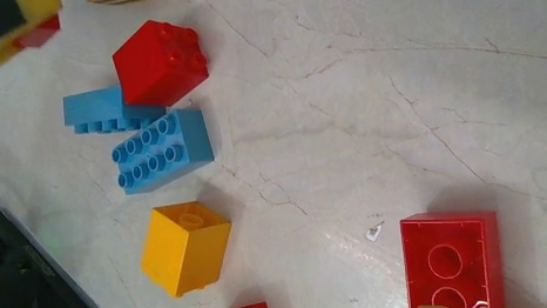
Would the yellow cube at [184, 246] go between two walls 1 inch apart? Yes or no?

No

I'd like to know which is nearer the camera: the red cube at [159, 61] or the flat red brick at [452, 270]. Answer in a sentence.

Looking at the red cube at [159, 61] and the flat red brick at [452, 270], what sits nearer the lens is the flat red brick.

